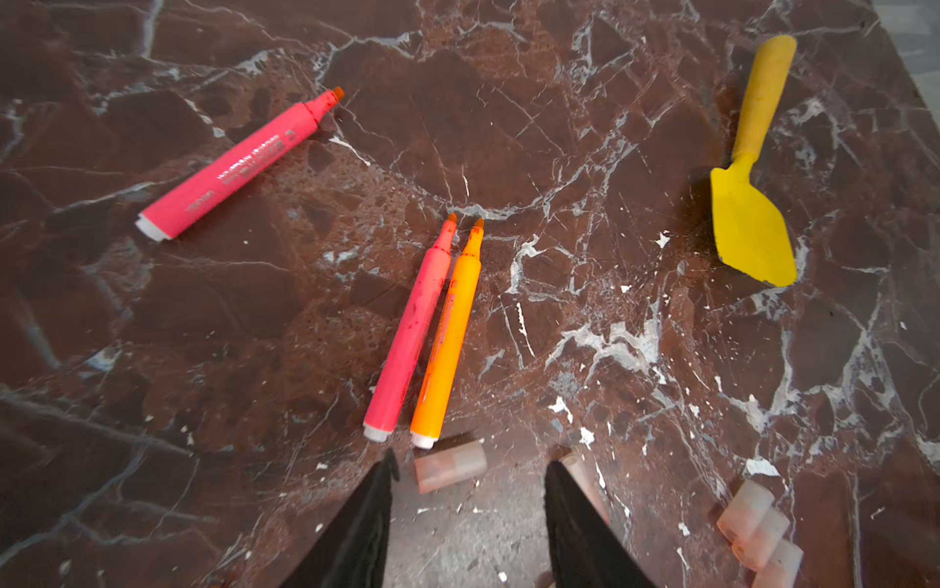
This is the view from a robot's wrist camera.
Query: If someone named the wrong side of the orange pen at column 452, row 329 for the yellow spatula at column 752, row 239 from the camera's view, which side would the error say: right or left?
Result: Left
Query: Suppose the picture is mirrored top-to-bottom. Is the red-pink pen at column 168, row 217 then to the right or left of the pen cap at column 752, row 501?
Result: Left
Query: If a robot cleared objects in order of distance from the camera, farthest first, would the red-pink pen at column 168, row 217 be cleared before the yellow spatula at column 752, row 239?
Result: No
Query: If a laser pointer held at the red-pink pen at column 168, row 217 put its dot on the yellow spatula at column 752, row 239, in which direction across the image was it shining, left or right?
Result: Right
Query: Of the two sideways gaps around the pen cap at column 752, row 501, is the gap to the left border the smaller one?
Result: No
Query: In a top-to-bottom list of what's in the photo, would the red-pink pen at column 168, row 217 be placed after the orange pen at column 452, row 329?
Result: No
